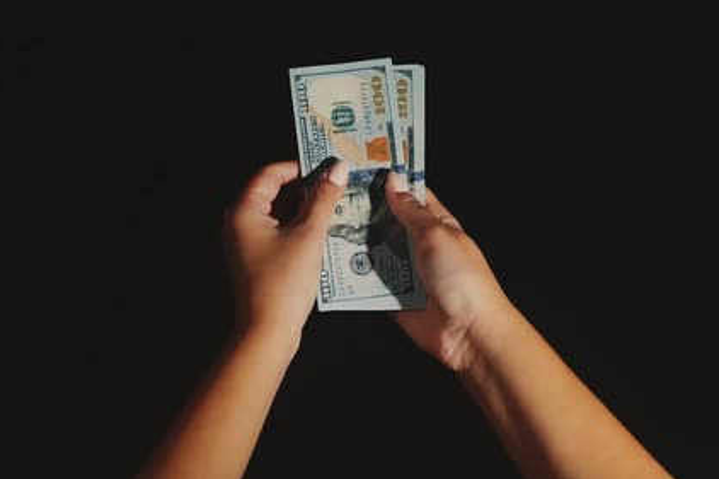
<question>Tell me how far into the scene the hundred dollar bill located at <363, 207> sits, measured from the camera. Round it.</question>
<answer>approximately 47 cm</answer>
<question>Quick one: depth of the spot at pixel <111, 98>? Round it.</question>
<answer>approximately 51 cm</answer>
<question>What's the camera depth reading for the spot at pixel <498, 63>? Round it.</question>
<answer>approximately 50 cm</answer>
